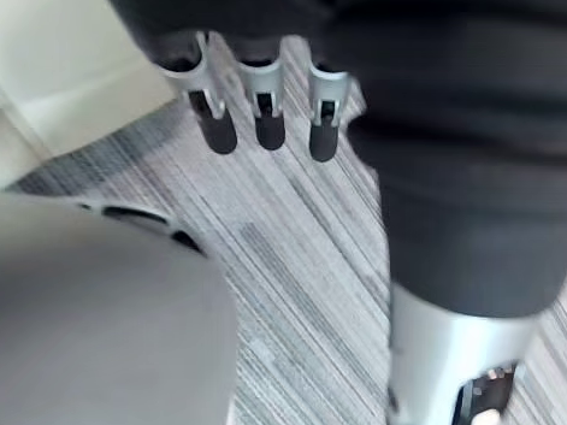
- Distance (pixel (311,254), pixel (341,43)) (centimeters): 57
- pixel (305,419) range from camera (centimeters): 57
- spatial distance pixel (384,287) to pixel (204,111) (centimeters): 56
